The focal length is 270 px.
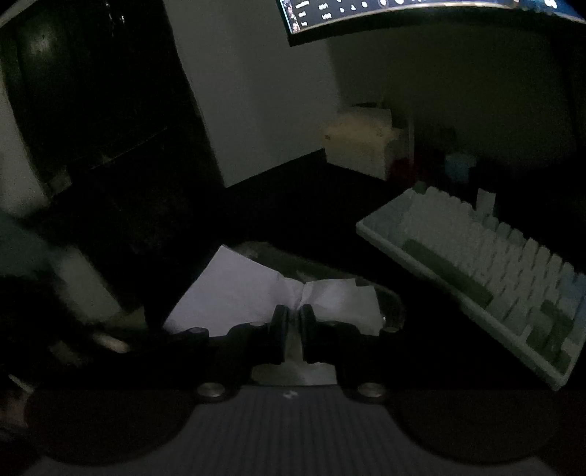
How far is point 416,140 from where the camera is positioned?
1.641 feet

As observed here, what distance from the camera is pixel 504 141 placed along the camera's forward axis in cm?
33.4

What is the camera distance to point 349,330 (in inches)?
3.24

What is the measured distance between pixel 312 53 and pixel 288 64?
12.7 centimetres

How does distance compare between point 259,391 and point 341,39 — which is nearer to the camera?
point 259,391

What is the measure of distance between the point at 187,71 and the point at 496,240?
1.23 metres

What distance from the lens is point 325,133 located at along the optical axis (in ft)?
1.66

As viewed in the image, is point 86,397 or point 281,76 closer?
point 86,397

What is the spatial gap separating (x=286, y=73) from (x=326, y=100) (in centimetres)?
18.7

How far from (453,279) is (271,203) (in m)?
0.32

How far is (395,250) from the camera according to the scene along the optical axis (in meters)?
0.29

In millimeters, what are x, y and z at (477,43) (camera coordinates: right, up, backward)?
(305, 323, -273)

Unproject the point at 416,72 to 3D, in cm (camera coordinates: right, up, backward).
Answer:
(24.2, 32.5, -41.0)

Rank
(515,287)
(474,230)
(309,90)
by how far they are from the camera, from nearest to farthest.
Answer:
(515,287) < (474,230) < (309,90)

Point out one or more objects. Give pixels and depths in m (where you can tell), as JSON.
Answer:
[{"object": "lit curved monitor", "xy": [403, 11]}, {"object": "dark bench", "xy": [311, 204], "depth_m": 0.431}, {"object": "crumpled white paper tissue", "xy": [234, 293]}, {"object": "pale grey-green mechanical keyboard", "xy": [487, 271], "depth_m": 0.223}]

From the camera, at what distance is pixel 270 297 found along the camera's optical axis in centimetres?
14.0

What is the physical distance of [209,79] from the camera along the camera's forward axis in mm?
969

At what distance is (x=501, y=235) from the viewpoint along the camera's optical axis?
0.24m
